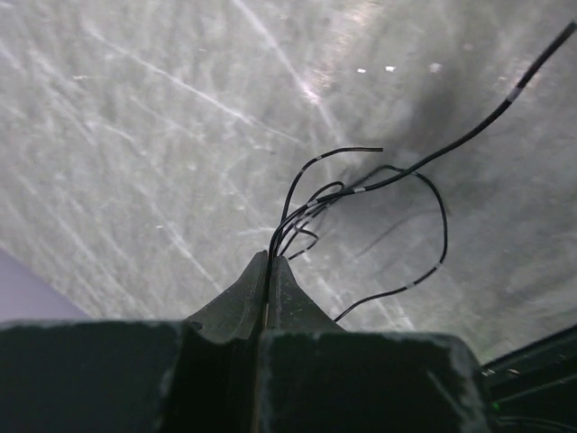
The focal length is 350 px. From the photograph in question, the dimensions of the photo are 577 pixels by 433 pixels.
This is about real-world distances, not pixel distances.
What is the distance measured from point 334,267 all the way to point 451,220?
2.53 inches

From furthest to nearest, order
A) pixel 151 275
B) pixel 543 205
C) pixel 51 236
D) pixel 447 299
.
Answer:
1. pixel 51 236
2. pixel 151 275
3. pixel 447 299
4. pixel 543 205

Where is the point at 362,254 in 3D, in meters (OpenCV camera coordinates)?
(0.038, 0.018, 0.176)

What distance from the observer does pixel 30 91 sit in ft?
0.697

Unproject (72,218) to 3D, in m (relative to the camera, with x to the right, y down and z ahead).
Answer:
(-0.165, 0.000, 0.269)

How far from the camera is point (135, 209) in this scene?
0.232 m

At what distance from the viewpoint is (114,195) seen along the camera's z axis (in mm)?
233

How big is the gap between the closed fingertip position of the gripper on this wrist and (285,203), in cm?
3.9

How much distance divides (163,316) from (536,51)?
28.8cm

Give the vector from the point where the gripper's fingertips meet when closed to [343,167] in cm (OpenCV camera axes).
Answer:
(3.0, -4.0, 0.6)

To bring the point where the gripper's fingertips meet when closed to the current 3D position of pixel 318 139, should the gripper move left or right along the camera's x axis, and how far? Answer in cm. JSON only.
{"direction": "right", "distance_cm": 2.0}

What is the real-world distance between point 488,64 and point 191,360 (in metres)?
0.127

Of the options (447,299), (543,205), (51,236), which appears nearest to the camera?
(543,205)

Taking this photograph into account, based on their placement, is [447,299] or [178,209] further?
[178,209]

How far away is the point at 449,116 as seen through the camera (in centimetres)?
12.8

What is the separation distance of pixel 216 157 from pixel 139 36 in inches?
2.57

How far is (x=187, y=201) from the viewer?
0.680ft

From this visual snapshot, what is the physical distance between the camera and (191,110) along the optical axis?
173 millimetres

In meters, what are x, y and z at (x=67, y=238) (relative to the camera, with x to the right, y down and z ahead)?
(-0.182, 0.016, 0.289)

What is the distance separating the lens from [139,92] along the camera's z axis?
0.180 m

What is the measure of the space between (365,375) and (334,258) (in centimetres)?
15.5

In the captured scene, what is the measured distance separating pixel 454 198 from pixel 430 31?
64mm

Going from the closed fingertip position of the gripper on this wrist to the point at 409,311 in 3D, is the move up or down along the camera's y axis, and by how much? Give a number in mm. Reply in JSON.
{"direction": "down", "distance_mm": 31}

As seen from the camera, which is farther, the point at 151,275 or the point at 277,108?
the point at 151,275

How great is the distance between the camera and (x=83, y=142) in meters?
0.218

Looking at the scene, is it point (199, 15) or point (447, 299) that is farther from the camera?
point (447, 299)

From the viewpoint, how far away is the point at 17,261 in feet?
1.271
